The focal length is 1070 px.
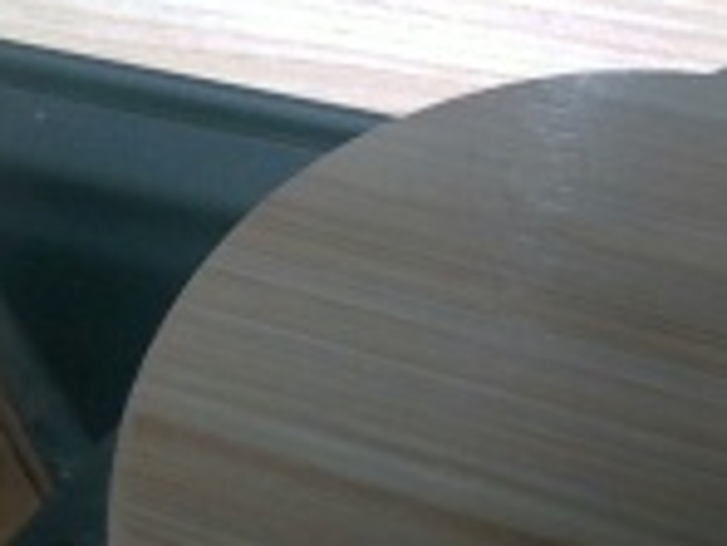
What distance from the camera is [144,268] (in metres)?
0.202

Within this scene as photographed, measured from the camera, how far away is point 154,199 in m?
0.213

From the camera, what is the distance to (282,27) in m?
0.262

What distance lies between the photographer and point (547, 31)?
0.832 ft

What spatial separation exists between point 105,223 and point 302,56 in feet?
0.227

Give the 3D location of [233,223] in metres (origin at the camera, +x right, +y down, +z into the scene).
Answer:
(-0.023, -0.009, 0.207)

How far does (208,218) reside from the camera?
0.208m

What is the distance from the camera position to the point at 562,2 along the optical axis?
260 millimetres

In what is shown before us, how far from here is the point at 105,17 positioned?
26.9 cm

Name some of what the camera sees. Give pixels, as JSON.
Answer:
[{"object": "jar lid", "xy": [699, 509]}]

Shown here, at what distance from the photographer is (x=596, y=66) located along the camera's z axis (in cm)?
24.8

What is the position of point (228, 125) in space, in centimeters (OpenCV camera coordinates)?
(-2.6, -2.9, 22.1)
